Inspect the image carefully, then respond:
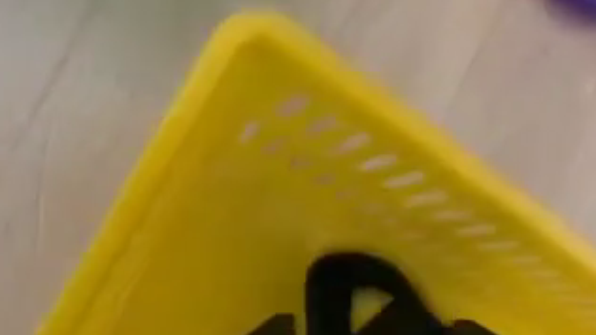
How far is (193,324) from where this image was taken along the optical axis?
165 mm

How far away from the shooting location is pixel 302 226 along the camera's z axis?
0.574ft

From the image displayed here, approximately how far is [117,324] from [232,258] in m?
0.04

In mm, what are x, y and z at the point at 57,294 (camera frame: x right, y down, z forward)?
(-64, 34, 160)

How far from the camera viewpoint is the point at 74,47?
16.5 cm

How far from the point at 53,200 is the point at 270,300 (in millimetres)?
65

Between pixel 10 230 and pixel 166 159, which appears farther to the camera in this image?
pixel 10 230

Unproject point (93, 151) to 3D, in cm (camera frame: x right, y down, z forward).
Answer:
(-5.5, -0.4, 16.6)

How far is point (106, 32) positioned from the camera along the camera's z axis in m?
0.17

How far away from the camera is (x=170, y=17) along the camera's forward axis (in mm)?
174

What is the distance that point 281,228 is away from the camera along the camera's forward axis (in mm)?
173

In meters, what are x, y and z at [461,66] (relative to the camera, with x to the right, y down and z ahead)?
(0.055, -0.034, 0.211)

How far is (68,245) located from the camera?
16.3cm

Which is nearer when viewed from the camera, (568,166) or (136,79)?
(136,79)

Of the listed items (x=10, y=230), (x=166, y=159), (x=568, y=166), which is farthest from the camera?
(x=568, y=166)

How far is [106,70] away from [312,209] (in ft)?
0.22

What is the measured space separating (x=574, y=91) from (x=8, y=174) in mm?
194

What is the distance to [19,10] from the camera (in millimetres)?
160

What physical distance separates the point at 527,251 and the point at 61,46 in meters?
0.13

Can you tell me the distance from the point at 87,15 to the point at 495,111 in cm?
13.6

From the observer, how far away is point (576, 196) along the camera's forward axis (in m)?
0.23

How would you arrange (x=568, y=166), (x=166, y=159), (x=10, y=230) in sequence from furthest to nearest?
(x=568, y=166), (x=10, y=230), (x=166, y=159)

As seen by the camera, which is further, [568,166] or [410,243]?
[568,166]
